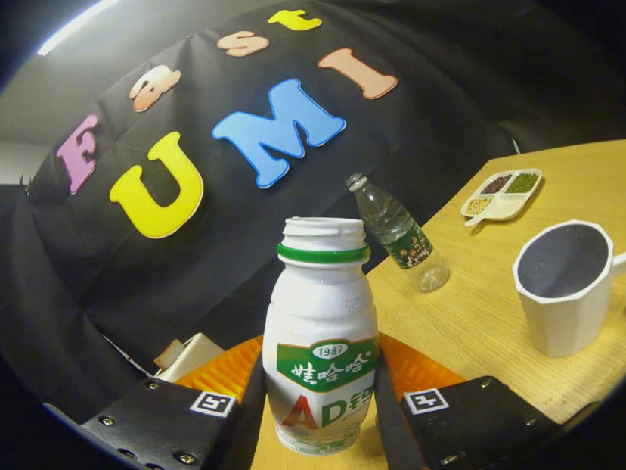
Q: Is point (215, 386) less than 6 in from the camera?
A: Yes.
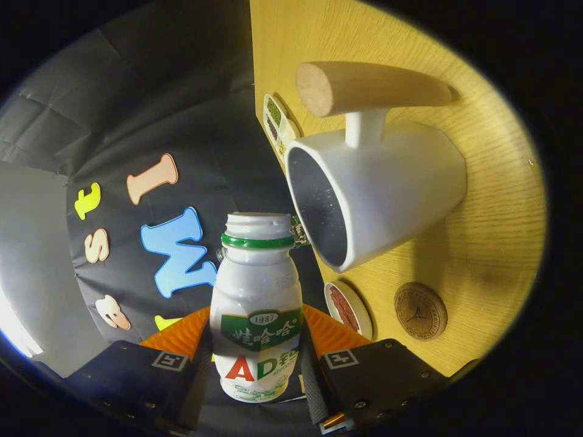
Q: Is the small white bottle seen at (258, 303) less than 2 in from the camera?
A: No.
